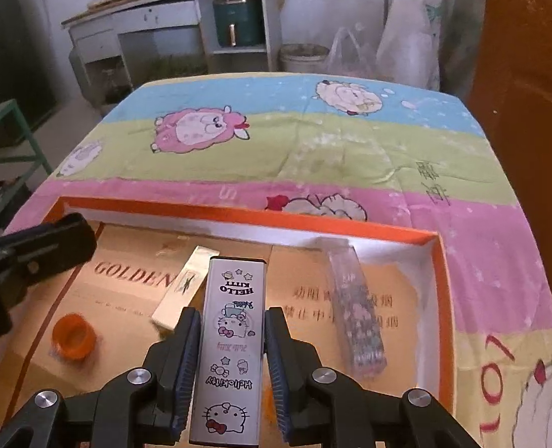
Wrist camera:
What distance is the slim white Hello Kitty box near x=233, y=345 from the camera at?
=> About 11.0 centimeters.
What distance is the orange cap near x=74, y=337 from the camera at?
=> About 16.0 centimeters.
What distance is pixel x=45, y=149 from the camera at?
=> About 161.9 centimeters.
